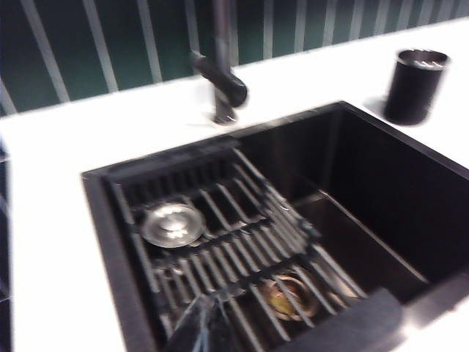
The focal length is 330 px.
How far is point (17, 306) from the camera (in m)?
0.32
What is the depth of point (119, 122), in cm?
59.0
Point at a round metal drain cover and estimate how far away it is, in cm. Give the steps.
Location: (173, 225)
Opposite edges: (143, 225), (204, 225)
Apparent size = 204 - 143 = 61 px
Physical size: about 8.8 cm
Depth = focal length * physical size / apparent size = 330 * 8.8 / 61 = 47.6 cm
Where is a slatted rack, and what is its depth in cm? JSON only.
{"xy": [256, 240], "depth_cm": 48.2}
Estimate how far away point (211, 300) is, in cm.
39.6
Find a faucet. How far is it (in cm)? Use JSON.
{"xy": [230, 88], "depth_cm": 50.3}
